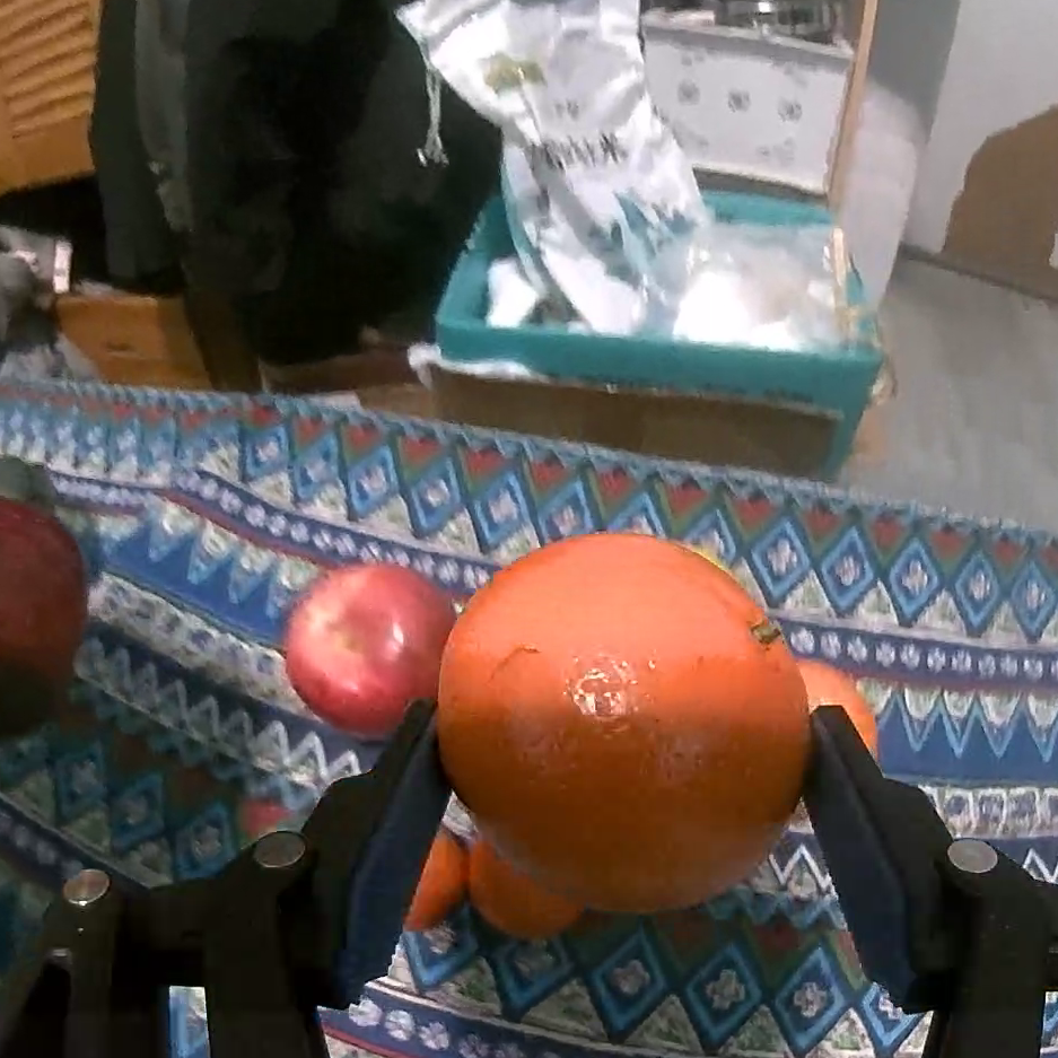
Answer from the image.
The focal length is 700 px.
> If the red apple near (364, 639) swapped spots with whatever lies at the centre of the frame, would the red apple head right or left?
Right
> If a marble started at the red apple and rolled straight toward the left edge of the photo, would it cross the photo's centre line?
No
> If the camera had to face the teal crate near (815, 379) squarely, which way would it rotate, right or left?
Right
> Would shoving the teal crate near (815, 379) leftward bring it closer to the middle of the picture?
Yes
